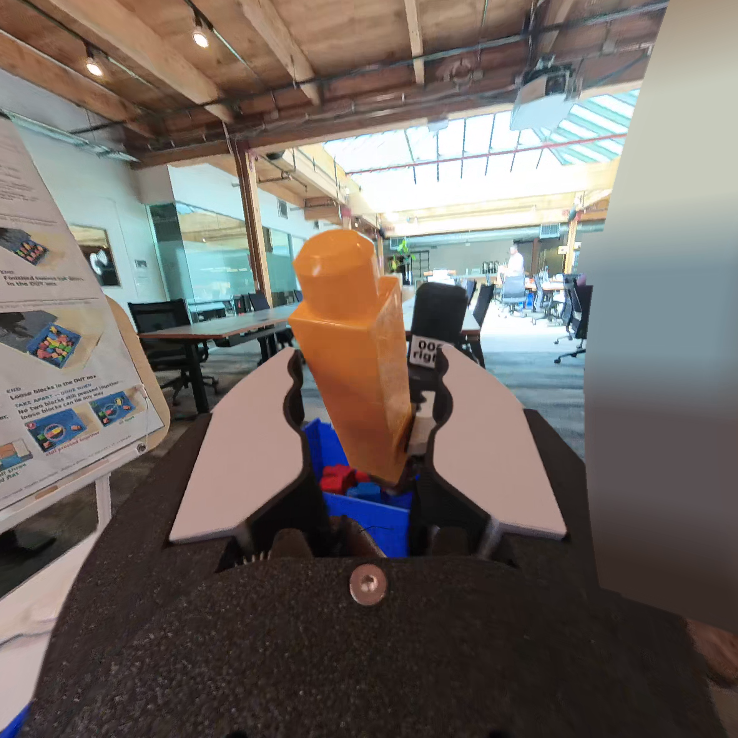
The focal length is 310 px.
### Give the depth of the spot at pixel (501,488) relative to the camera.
6.9 cm

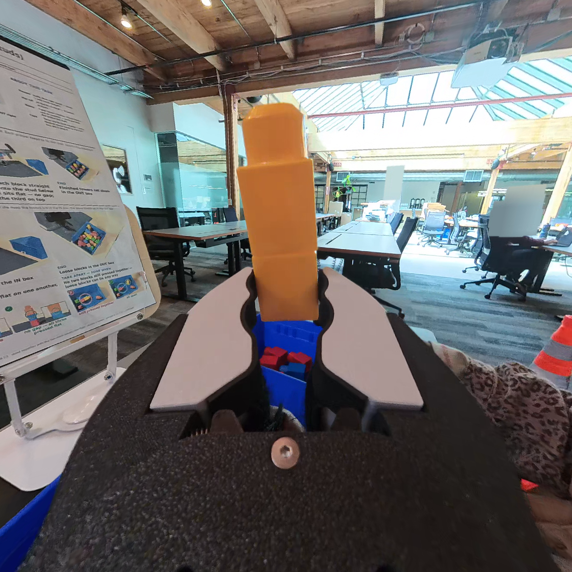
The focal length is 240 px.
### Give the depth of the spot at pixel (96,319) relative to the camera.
39.8 cm

